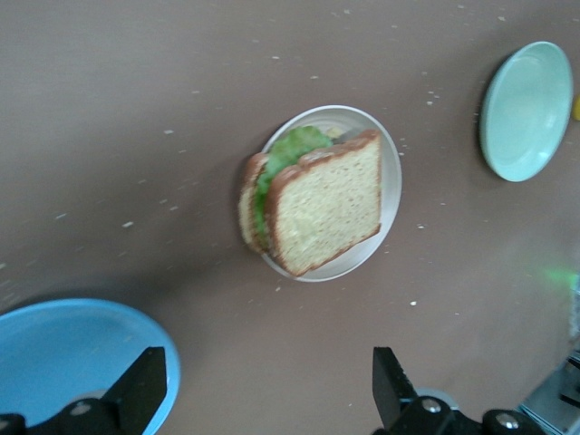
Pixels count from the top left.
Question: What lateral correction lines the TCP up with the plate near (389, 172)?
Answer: right 12.9 centimeters

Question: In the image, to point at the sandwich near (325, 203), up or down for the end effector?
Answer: up

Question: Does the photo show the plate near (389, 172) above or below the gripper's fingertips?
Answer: above

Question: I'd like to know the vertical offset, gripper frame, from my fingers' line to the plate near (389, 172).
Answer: up 9.9 centimeters

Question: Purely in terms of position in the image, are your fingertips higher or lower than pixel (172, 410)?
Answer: higher

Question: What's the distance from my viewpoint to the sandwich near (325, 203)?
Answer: roughly 32.0 centimeters

